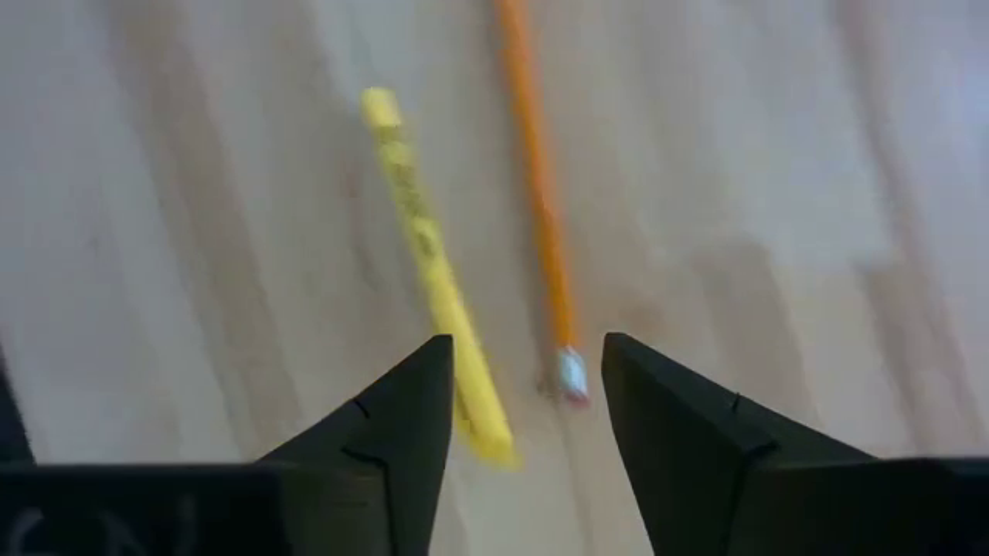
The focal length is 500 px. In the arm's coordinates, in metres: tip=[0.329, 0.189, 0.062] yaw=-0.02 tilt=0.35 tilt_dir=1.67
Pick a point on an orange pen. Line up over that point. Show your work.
Orange pen: pixel (519, 61)
Where the gripper would land: (531, 325)
Offset right in the image: about -0.005 m
Offset up in the image: about 0.091 m
Image right, in the arm's axes = (cos(yaw), sin(yaw)) = (cos(-0.02), sin(-0.02)) = (1.000, -0.020)
Image up, in the arm's axes = (-sin(yaw), cos(yaw)) = (0.020, 1.000)
Move = offset right * image right + offset up * image up = -0.005 * (1.000, -0.020) + 0.091 * (0.020, 1.000) = (-0.003, 0.091) m
Target = tip + move = (0.329, 0.189) + (-0.003, 0.091) = (0.326, 0.280) m
Length of the move = sqrt((-0.003)^2 + 0.091^2) = 0.091 m
Lined up before moving (within 0.02 m)? 0.091 >= 0.02, so no
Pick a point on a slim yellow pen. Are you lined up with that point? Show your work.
Slim yellow pen: pixel (479, 414)
Where the gripper would land: (531, 325)
Offset right in the image: about -0.018 m
Offset up in the image: about -0.030 m
Image right, in the arm's axes = (cos(yaw), sin(yaw)) = (cos(-0.02), sin(-0.02)) = (1.000, -0.020)
Image up, in the arm's axes = (-sin(yaw), cos(yaw)) = (0.020, 1.000)
Move = offset right * image right + offset up * image up = -0.018 * (1.000, -0.020) + (-0.030) * (0.020, 1.000) = (-0.019, -0.030) m
Target = tip + move = (0.329, 0.189) + (-0.019, -0.030) = (0.310, 0.159) m
Length of the move = sqrt((-0.019)^2 + (-0.030)^2) = 0.036 m
Lined up (within 0.02 m)? 0.036 >= 0.02, so no
